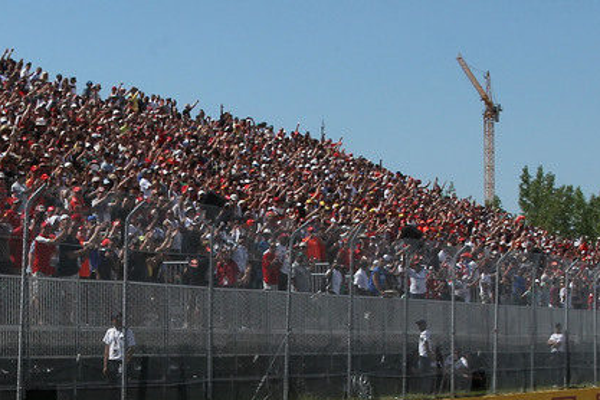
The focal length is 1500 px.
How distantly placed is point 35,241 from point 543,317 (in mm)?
18641

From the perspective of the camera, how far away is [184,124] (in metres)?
37.1

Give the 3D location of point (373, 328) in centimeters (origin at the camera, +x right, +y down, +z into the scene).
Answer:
(135, 237, 2750)

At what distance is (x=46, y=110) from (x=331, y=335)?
773 cm

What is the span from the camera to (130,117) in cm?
3455

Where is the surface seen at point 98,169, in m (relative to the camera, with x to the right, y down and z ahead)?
(-3.75, -0.57, 27.89)

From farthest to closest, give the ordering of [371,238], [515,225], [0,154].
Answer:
[515,225] → [371,238] → [0,154]

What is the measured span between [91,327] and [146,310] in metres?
1.31

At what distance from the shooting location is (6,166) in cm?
2309

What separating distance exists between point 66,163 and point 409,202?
19.9m

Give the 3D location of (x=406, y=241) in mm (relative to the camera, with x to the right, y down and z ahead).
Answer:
(2050, 790, 28842)

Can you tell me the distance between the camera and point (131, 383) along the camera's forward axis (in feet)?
68.6

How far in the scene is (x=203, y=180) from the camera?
32692 mm

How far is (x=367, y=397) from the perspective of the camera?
27243 mm

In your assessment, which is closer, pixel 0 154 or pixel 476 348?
pixel 0 154

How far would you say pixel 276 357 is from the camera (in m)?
24.5

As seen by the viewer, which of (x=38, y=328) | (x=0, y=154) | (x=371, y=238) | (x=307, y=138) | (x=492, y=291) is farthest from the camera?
(x=307, y=138)

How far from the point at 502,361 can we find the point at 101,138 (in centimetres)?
1019

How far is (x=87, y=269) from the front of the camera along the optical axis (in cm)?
2001

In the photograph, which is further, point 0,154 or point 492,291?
point 492,291

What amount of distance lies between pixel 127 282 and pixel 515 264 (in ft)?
49.5

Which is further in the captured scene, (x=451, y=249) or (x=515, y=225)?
(x=515, y=225)

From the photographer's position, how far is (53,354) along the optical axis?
19.5 metres
